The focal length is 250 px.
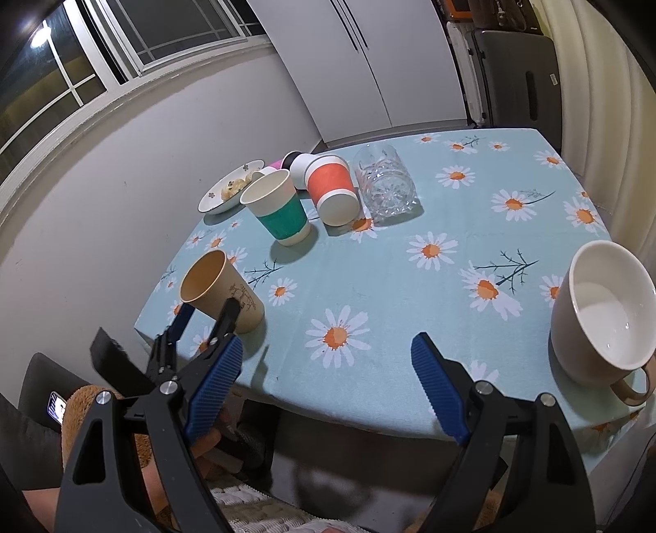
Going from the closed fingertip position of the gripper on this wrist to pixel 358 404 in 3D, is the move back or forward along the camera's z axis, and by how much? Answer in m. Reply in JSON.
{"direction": "forward", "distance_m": 0.058}

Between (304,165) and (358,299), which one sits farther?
(304,165)

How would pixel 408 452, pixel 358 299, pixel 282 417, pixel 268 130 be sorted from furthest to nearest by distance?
pixel 268 130 > pixel 282 417 > pixel 408 452 > pixel 358 299

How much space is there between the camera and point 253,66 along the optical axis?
1023 millimetres

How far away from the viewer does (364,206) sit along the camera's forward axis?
351mm

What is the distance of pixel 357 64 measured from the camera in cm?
111.0

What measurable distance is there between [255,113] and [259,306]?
48.18 inches

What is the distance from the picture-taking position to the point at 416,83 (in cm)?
110.2

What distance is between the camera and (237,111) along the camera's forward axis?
99.2 cm

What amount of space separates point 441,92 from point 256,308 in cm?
157.7

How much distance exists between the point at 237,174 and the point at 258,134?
660mm

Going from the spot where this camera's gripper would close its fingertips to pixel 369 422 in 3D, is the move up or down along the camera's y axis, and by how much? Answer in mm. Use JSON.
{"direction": "down", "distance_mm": 84}

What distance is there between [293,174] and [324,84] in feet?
4.426

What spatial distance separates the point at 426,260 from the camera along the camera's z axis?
0.250 metres

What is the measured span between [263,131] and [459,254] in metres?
1.271

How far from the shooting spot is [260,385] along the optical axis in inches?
9.27

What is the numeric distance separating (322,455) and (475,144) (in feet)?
2.503

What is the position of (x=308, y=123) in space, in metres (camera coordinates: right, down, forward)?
(-0.116, -1.028, 1.520)

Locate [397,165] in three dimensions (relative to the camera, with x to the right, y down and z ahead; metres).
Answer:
(0.088, -0.131, 0.279)

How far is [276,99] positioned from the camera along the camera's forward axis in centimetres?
122.6

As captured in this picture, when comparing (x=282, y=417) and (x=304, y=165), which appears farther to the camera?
(x=282, y=417)

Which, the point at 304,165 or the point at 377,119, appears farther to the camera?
the point at 377,119

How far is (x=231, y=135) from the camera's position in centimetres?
98.4

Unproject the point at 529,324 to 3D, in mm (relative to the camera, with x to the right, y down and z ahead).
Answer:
(176, 44, 159)

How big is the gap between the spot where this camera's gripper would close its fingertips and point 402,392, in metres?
0.099

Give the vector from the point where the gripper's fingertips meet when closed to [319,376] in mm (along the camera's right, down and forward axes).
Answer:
(-6, 60, 89)

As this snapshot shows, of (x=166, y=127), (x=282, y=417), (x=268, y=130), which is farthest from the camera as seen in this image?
(x=268, y=130)
